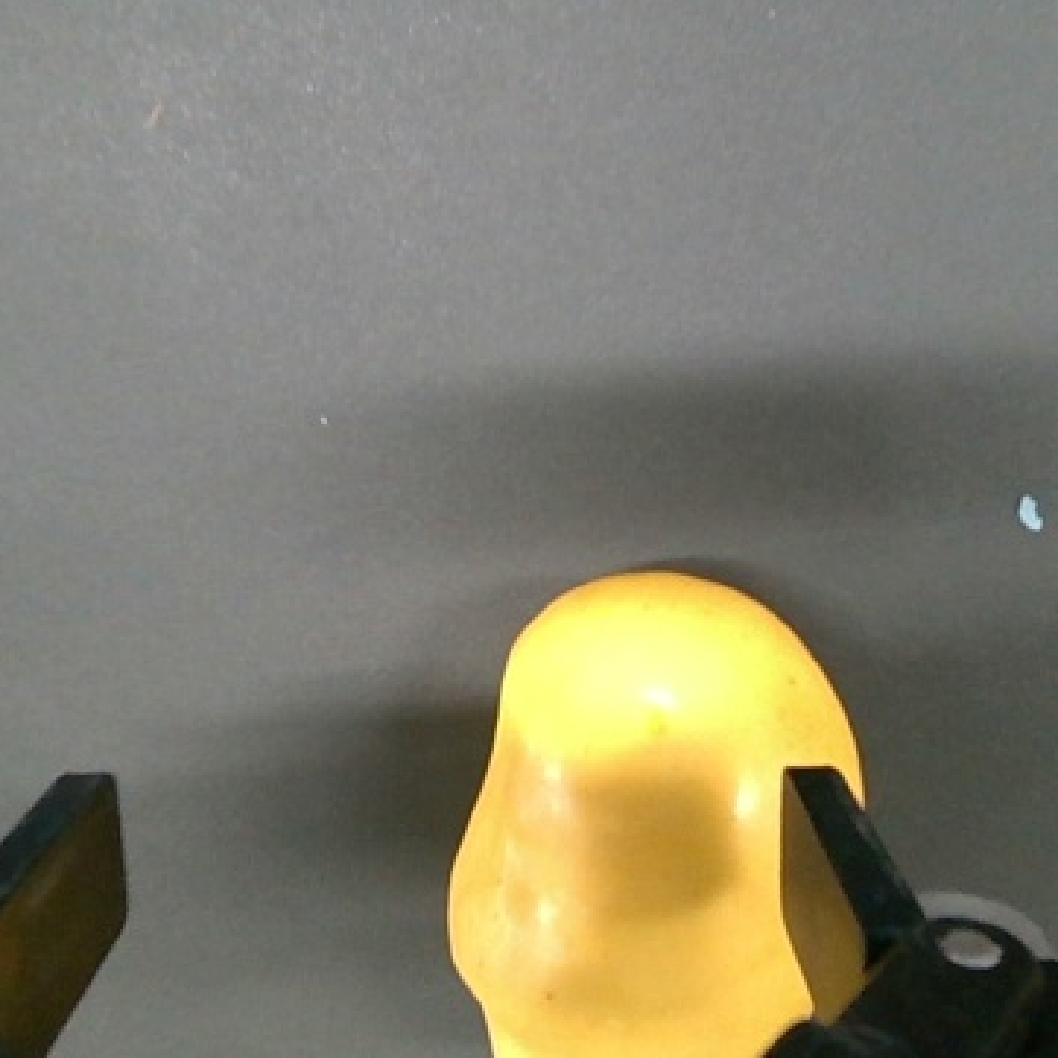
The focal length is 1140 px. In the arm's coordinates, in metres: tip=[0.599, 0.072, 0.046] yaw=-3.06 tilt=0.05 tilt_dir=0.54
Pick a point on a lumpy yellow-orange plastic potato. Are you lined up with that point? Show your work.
Lumpy yellow-orange plastic potato: pixel (623, 957)
Spot straight below the gripper: (484, 712)
Offset right in the picture ≈ 0.024 m
Offset up in the picture ≈ -0.021 m
Picture right, in the arm's axes = (cos(yaw), sin(yaw)) = (cos(-3.06), sin(-3.06)) = (-0.997, -0.082)
Picture up, in the arm's axes = (-sin(yaw), cos(yaw)) = (0.082, -0.997)
Move = offset right · picture right + offset up · picture up = 0.024 · (-0.997, -0.082) + (-0.021) · (0.082, -0.997) = (-0.026, 0.019) m
New position = tip + move = (0.599, 0.072) + (-0.026, 0.019) = (0.573, 0.091) m
Length of the move = √((-0.026)² + 0.019²) = 0.032 m
Lined up (within 0.02 m)? 0.032 ≥ 0.02, so no
